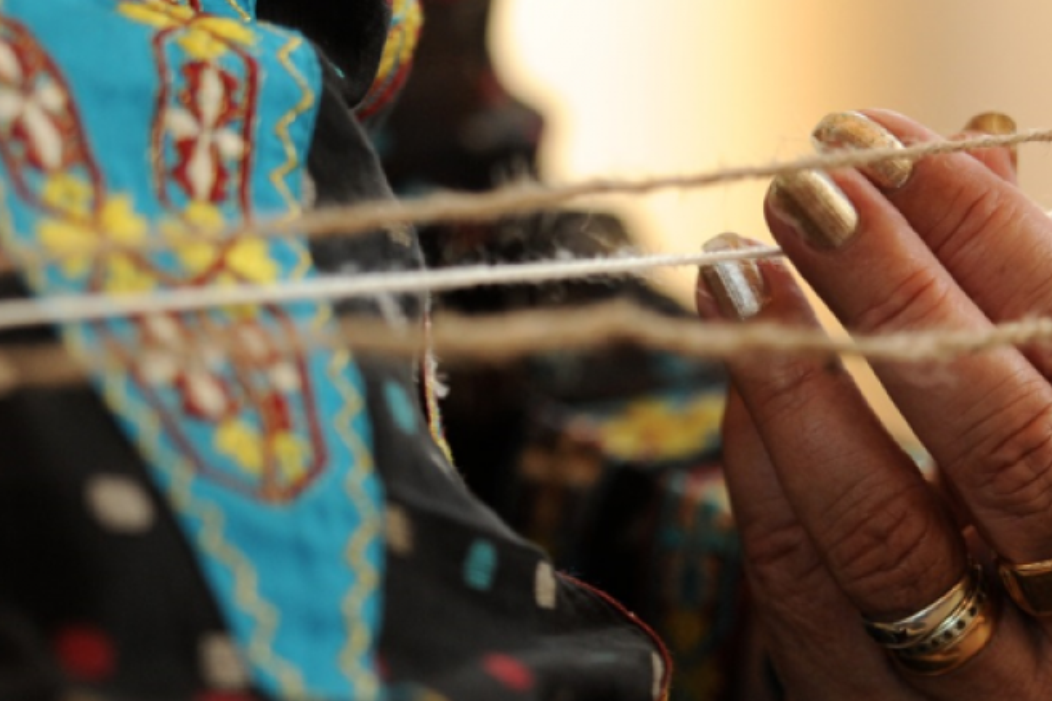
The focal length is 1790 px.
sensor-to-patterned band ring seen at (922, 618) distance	26.7 cm
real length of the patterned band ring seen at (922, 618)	1.8 cm
